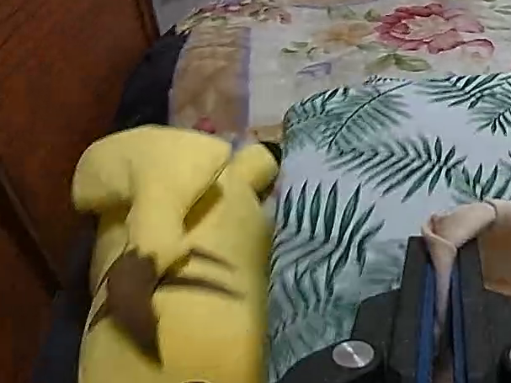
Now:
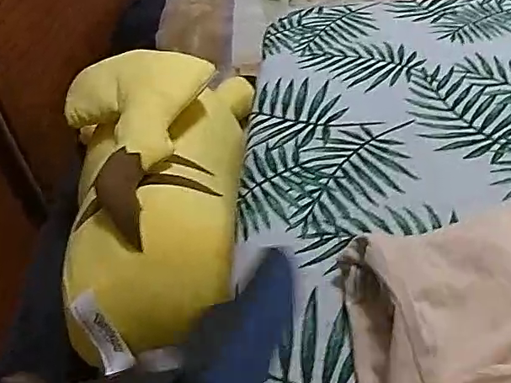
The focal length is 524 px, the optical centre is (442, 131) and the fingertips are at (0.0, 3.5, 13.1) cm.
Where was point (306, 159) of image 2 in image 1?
[341, 290]
